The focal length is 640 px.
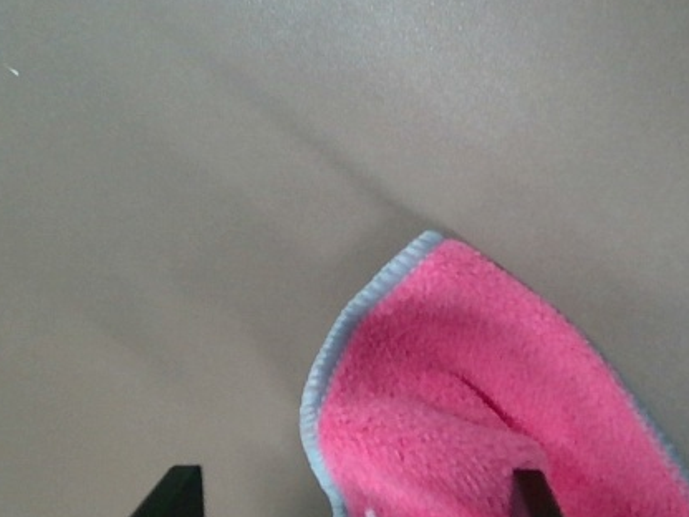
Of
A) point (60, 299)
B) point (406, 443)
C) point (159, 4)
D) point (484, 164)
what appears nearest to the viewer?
point (406, 443)

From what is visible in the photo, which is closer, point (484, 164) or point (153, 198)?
point (484, 164)

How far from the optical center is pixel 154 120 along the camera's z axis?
210mm

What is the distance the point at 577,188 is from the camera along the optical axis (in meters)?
0.18

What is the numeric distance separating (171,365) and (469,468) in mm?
109

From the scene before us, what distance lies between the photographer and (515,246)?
18.3 cm

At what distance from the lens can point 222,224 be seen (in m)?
0.21

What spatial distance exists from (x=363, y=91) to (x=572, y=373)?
0.10 meters

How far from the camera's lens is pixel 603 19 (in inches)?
6.62

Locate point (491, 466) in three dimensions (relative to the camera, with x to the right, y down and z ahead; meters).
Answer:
(0.037, 0.052, 0.158)

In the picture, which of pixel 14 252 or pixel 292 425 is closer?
pixel 292 425

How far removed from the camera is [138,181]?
0.21 m

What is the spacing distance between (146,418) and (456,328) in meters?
0.12

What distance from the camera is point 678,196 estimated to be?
168 millimetres

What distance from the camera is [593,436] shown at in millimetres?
175

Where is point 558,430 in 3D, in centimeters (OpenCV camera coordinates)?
(6.1, 4.9, 17.7)

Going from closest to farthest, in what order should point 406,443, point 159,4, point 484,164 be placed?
point 406,443 < point 484,164 < point 159,4

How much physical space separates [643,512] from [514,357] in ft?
0.19

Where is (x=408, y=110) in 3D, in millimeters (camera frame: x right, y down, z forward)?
(19, -43, 186)

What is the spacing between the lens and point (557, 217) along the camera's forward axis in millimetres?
178

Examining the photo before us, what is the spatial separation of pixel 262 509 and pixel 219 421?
0.03m

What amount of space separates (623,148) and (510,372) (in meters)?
0.07

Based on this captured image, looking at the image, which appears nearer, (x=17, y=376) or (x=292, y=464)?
(x=292, y=464)
